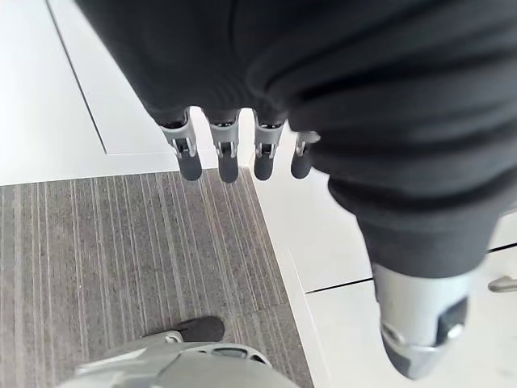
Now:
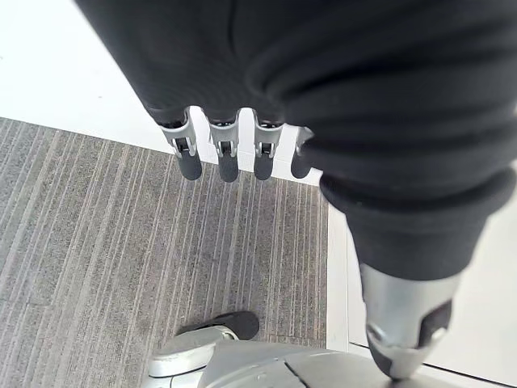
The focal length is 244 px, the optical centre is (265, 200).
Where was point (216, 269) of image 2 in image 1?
[162, 277]
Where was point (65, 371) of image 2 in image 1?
out of view
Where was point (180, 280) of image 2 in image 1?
[126, 303]
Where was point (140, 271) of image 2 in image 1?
[77, 310]
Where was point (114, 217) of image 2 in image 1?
[27, 265]
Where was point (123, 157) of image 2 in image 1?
[17, 200]
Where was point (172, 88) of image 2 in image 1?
on the gripper
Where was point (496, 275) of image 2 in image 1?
hidden
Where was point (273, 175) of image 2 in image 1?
hidden
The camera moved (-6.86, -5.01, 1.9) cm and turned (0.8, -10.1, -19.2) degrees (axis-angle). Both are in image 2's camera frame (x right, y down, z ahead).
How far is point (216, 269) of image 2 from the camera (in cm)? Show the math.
In image 1: (162, 277)
Lens distortion: small
With the camera's turn undone = (162, 277) rotated by (-0.8, 10.1, 19.2) degrees = (190, 247)
Parallax in x = 190 - 216 = -26 px
Pixels from centre = 190 - 265 = -75 px
Depth = (focal length × move right - pixels from centre × move ahead) / parallax = (244 × (-6.86) - (-75) × 1.9) / (-26) = (-1673.84 - (-142.5)) / (-26) = -1531.34 / (-26) = 58.9 cm
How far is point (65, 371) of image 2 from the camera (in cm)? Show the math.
In image 1: out of view, so can't triangulate
Depth ≈ 45.4 cm
